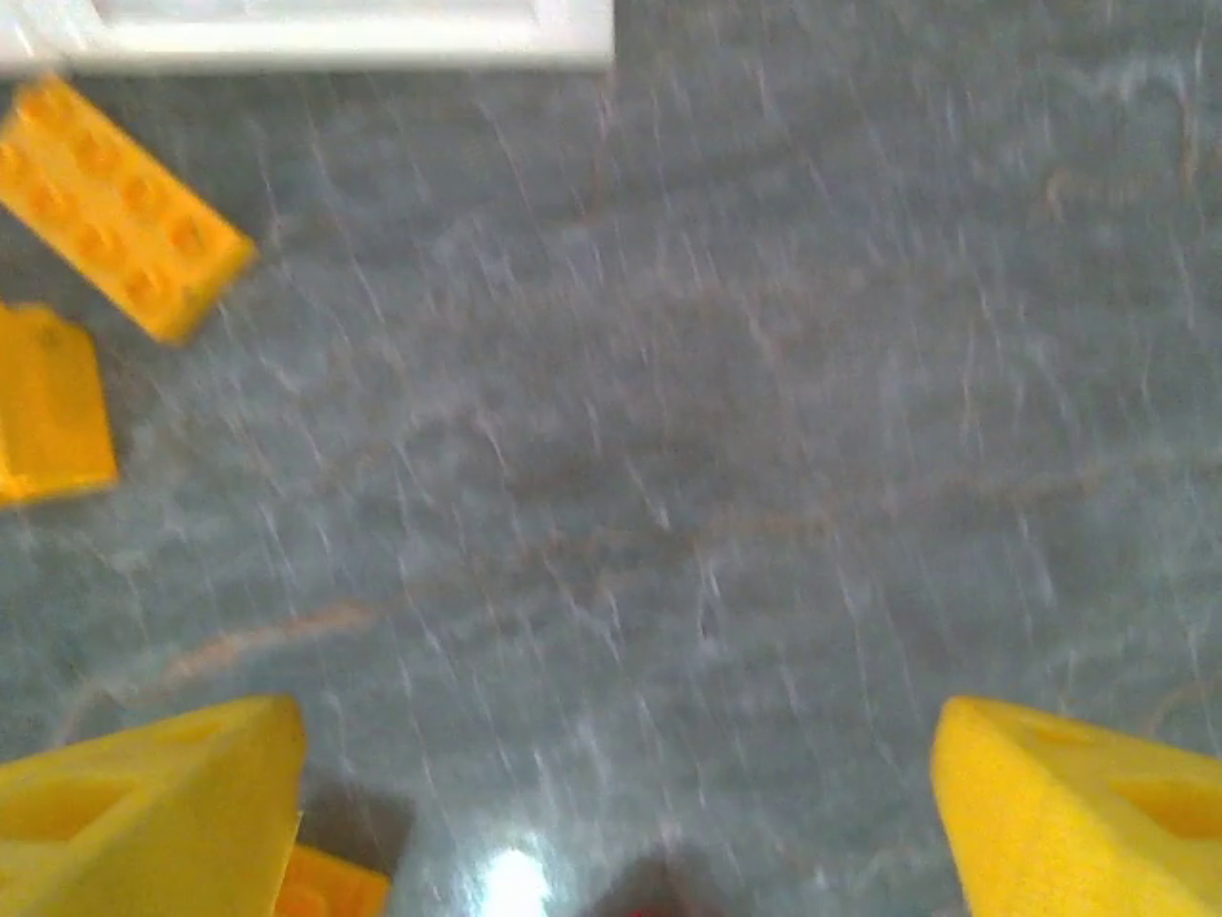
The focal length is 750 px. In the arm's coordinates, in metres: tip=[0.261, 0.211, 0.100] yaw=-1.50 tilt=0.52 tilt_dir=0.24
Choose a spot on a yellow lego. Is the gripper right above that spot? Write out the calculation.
Yellow lego: pixel (79, 180)
Going straight down, the gripper lands at: (654, 623)
Offset right in the image ≈ -0.136 m
Offset up in the image ≈ 0.106 m
Image right, in the arm's axes = (cos(yaw), sin(yaw)) = (cos(-1.50), sin(-1.50)) = (0.071, -0.997)
Image up, in the arm's axes = (-sin(yaw), cos(yaw)) = (0.997, 0.071)
Move = offset right × image right + offset up × image up = -0.136 × (0.071, -0.997) + 0.106 × (0.997, 0.071) = (0.096, 0.143) m
Goal = tip + move = (0.261, 0.211) + (0.096, 0.143) = (0.357, 0.354) m
Distance to move = √(0.096² + 0.143²) = 0.172 m
Lined up (within 0.02 m)? 0.172 ≥ 0.02, so no
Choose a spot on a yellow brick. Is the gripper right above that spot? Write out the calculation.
Yellow brick: pixel (58, 453)
Going straight down, the gripper lands at: (654, 623)
Offset right in the image ≈ -0.133 m
Offset up in the image ≈ 0.039 m
Image right, in the arm's axes = (cos(yaw), sin(yaw)) = (cos(-1.50), sin(-1.50)) = (0.071, -0.997)
Image up, in the arm's axes = (-sin(yaw), cos(yaw)) = (0.997, 0.071)
Move = offset right × image right + offset up × image up = -0.133 × (0.071, -0.997) + 0.039 × (0.997, 0.071) = (0.029, 0.135) m
Goal = tip + move = (0.261, 0.211) + (0.029, 0.135) = (0.290, 0.346) m
Distance to move = √(0.029² + 0.135²) = 0.138 m
Lined up (within 0.02 m)? 0.138 ≥ 0.02, so no
